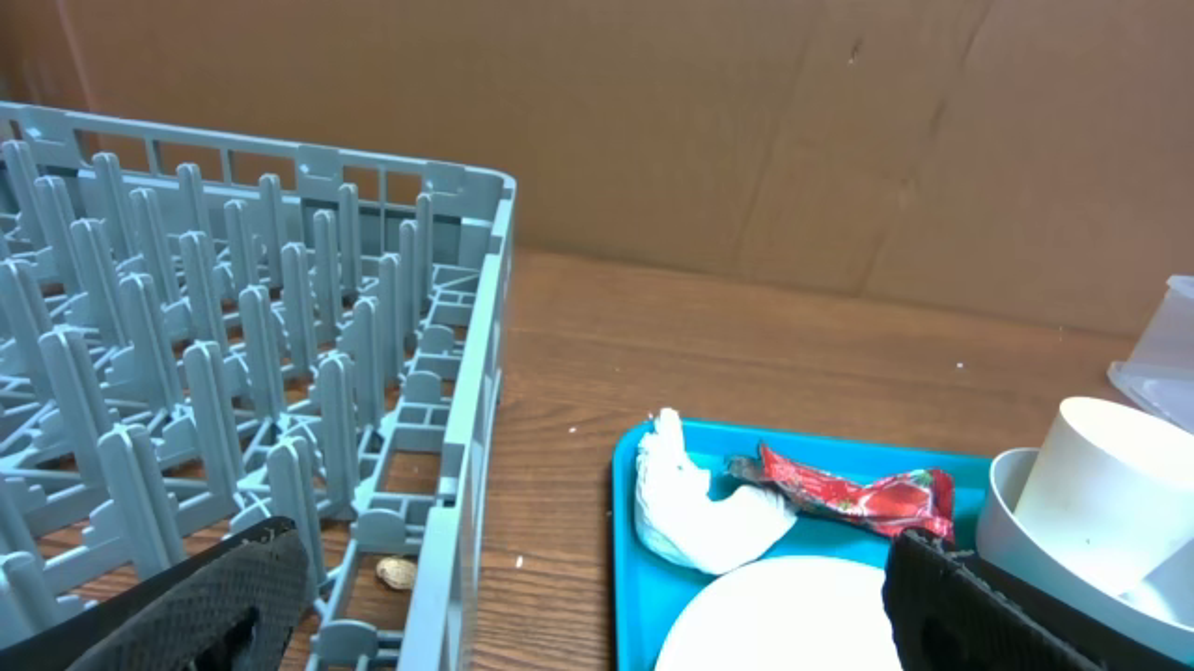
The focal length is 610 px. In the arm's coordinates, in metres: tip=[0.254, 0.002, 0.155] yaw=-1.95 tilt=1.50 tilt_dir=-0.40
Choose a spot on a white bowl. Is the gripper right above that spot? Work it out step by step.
White bowl: pixel (1153, 621)
Where the gripper would land: below the picture
Gap right in the picture: about 0.257 m
Gap up in the picture: about 0.093 m
Picture right, in the arm's axes = (cos(yaw), sin(yaw)) = (cos(-1.95), sin(-1.95)) = (-0.370, -0.929)
Picture up, in the arm's axes = (-sin(yaw), cos(yaw)) = (0.929, -0.370)
Move = gap right * picture right + gap up * picture up = 0.257 * (-0.370, -0.929) + 0.093 * (0.929, -0.370) = (-0.009, -0.273) m
New position = tip + move = (0.254, 0.002) + (-0.009, -0.273) = (0.245, -0.271) m
Distance to move = sqrt((-0.009)^2 + (-0.273)^2) = 0.273 m
Lined up (within 0.02 m)? 0.273 >= 0.02, so no
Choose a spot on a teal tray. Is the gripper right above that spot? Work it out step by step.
Teal tray: pixel (657, 586)
Where the gripper would land: below the picture
Gap right in the picture: about 0.058 m
Gap up in the picture: about 0.124 m
Picture right, in the arm's axes = (cos(yaw), sin(yaw)) = (cos(-1.95), sin(-1.95)) = (-0.370, -0.929)
Picture up, in the arm's axes = (-sin(yaw), cos(yaw)) = (0.929, -0.370)
Move = gap right * picture right + gap up * picture up = 0.058 * (-0.370, -0.929) + 0.124 * (0.929, -0.370) = (0.094, -0.100) m
New position = tip + move = (0.254, 0.002) + (0.094, -0.100) = (0.348, -0.098) m
Distance to move = sqrt(0.094^2 + (-0.100)^2) = 0.137 m
Lined up (within 0.02 m)? 0.137 >= 0.02, so no
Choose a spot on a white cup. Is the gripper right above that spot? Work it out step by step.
White cup: pixel (1105, 509)
Where the gripper would land: below the picture
Gap right in the picture: about 0.267 m
Gap up in the picture: about 0.143 m
Picture right, in the arm's axes = (cos(yaw), sin(yaw)) = (cos(-1.95), sin(-1.95)) = (-0.370, -0.929)
Picture up, in the arm's axes = (-sin(yaw), cos(yaw)) = (0.929, -0.370)
Move = gap right * picture right + gap up * picture up = 0.267 * (-0.370, -0.929) + 0.143 * (0.929, -0.370) = (0.034, -0.301) m
New position = tip + move = (0.254, 0.002) + (0.034, -0.301) = (0.288, -0.299) m
Distance to move = sqrt(0.034^2 + (-0.301)^2) = 0.303 m
Lined up (within 0.02 m)? 0.303 >= 0.02, so no
